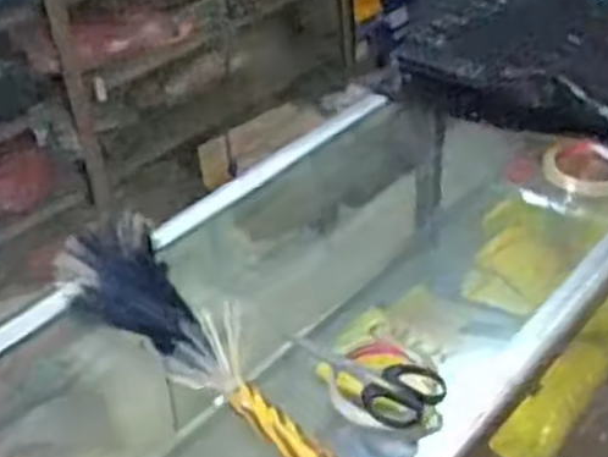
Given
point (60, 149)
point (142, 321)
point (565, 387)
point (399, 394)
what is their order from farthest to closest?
point (60, 149)
point (565, 387)
point (142, 321)
point (399, 394)

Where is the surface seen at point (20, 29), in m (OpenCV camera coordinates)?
(-0.584, -0.409, 2.071)

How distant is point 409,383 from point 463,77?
1.695 feet

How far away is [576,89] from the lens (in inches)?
39.33

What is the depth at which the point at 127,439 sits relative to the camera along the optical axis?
2.139 metres

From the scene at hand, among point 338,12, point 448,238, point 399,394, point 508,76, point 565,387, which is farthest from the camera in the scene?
point 338,12

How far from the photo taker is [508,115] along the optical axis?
108.5cm

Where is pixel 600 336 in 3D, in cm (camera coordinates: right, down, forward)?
(31.8, 11.6, 100.3)

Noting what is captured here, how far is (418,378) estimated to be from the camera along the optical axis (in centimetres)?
70.0

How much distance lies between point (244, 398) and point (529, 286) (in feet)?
1.649

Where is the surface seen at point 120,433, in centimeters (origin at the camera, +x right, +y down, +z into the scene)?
(-40.7, 45.6, 216.0)

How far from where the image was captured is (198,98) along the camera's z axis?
2.542 metres

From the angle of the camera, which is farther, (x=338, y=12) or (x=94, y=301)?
(x=338, y=12)

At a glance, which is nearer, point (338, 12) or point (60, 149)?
point (60, 149)

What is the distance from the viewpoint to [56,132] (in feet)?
7.283

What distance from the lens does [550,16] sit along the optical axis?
1008 millimetres

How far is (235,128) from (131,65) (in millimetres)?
298

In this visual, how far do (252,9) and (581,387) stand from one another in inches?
79.40

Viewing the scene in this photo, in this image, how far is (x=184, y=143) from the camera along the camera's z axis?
2574mm

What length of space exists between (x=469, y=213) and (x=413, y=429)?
2.093 feet

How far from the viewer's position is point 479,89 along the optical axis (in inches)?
43.45

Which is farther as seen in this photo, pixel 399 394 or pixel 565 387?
pixel 565 387

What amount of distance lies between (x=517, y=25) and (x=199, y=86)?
5.170ft
